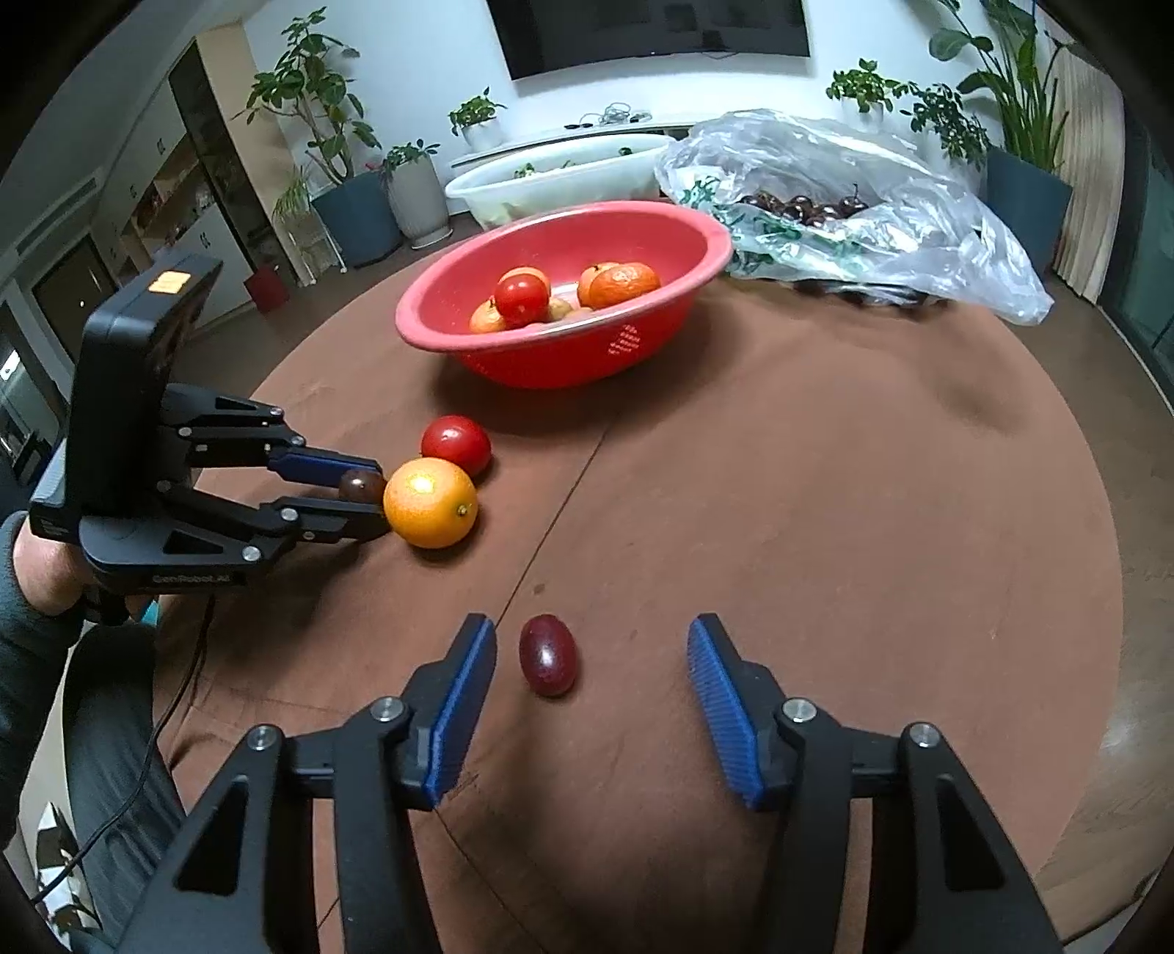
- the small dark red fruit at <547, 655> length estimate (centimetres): 2.9
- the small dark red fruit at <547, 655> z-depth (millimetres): 137
